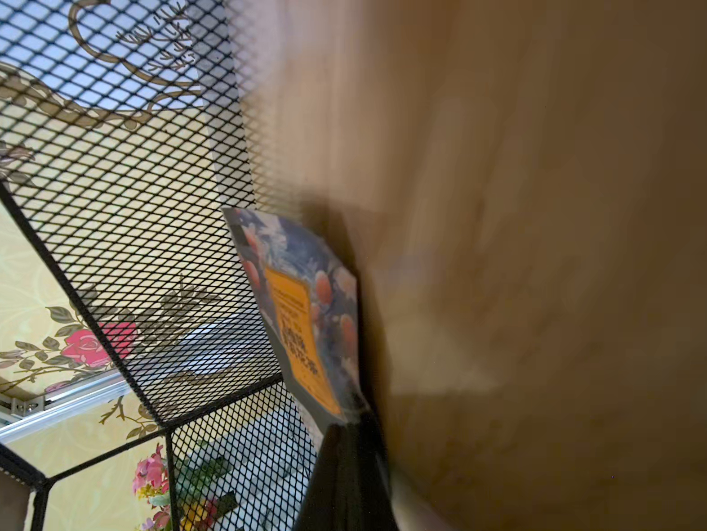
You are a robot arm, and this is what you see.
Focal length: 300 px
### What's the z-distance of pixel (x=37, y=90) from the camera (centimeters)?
Around 25.3 cm.

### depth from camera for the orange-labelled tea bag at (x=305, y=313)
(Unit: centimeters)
Around 8.5 cm.

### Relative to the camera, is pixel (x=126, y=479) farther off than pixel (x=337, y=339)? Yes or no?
Yes.

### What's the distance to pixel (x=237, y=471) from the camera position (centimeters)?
Around 36.3 cm.

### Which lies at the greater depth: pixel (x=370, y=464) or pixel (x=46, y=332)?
Pixel (x=46, y=332).

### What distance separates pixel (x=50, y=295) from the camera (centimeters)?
Around 39.9 cm.

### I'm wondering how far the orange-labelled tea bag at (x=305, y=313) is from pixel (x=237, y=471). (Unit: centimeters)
Around 37.9 cm.

